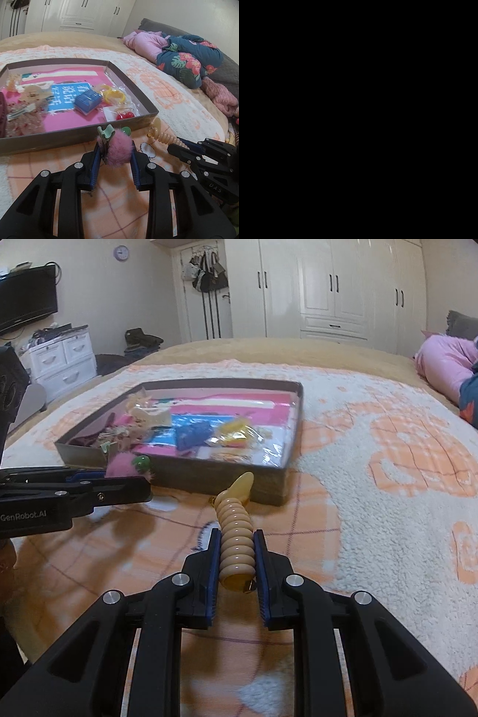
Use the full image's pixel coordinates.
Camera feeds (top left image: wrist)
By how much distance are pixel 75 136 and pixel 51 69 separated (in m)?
0.221

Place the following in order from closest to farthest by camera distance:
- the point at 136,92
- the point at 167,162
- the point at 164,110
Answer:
1. the point at 167,162
2. the point at 136,92
3. the point at 164,110

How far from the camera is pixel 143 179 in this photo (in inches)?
2.69

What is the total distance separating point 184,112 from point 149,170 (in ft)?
0.981

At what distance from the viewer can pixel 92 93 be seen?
0.609 feet

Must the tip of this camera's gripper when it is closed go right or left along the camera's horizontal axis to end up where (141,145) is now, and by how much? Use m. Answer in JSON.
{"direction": "right", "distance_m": 0.040}

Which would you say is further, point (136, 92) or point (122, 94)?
point (136, 92)

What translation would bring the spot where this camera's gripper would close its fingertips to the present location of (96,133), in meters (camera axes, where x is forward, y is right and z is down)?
(0.008, -0.023, -0.014)

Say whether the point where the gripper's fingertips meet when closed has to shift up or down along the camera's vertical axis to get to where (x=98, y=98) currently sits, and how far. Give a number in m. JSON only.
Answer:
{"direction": "up", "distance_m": 0.066}

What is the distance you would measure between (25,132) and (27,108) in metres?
0.036

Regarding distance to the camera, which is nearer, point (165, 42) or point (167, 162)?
point (167, 162)

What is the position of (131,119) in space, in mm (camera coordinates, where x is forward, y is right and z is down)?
(154, 16, 0)

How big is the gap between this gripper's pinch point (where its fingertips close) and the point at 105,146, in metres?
0.038

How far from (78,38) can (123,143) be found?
0.986m

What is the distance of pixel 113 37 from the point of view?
2.279 metres

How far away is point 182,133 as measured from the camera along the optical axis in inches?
8.99

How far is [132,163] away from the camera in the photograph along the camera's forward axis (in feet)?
0.293

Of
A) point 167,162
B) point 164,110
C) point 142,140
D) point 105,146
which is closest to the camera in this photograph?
point 105,146

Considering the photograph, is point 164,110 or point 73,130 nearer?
point 73,130

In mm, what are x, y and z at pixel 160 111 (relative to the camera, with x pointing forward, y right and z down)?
(261, 100, -18)

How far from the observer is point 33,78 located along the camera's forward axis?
0.194m

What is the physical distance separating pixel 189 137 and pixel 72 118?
248 mm

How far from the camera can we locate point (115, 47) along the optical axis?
2.409 feet

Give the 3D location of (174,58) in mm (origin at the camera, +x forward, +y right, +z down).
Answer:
(577, 351, -383)

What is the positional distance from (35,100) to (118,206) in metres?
0.179

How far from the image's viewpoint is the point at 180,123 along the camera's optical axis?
0.254 metres

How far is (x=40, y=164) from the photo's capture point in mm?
99
